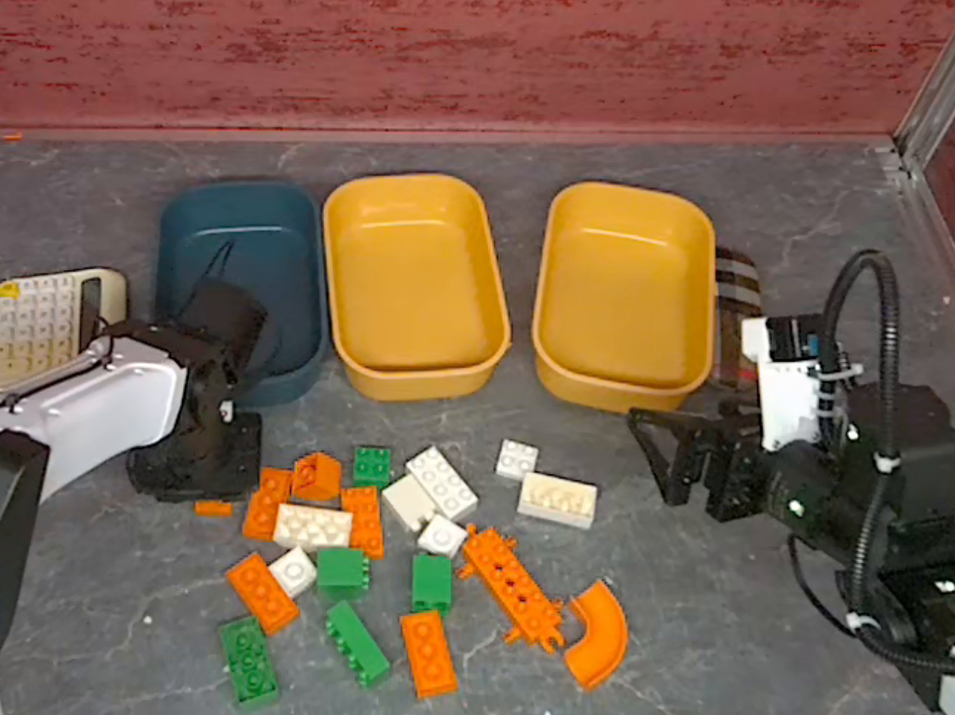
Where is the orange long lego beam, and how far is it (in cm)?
(493, 562), 90.4 cm
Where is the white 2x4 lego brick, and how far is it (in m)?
(430, 483), 0.948 m
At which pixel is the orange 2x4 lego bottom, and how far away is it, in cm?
(430, 668), 85.2 cm
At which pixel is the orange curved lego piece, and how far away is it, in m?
(599, 653), 0.861 m
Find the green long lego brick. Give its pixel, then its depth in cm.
(358, 644), 84.6 cm
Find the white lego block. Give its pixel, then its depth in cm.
(407, 494), 94.4 cm
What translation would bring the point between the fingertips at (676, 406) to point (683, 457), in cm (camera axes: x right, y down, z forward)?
-2.4, 1.9, -9.9
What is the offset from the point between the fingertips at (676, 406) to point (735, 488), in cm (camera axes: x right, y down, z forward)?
1.2, 4.1, -9.7
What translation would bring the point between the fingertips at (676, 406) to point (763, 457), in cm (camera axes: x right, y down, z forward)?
3.0, 1.9, -10.1
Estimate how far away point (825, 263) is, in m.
1.15
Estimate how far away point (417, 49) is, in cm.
118.7
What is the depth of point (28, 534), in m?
0.52
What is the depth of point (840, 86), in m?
1.24
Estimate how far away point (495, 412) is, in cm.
101.7
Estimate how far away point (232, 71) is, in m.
1.21
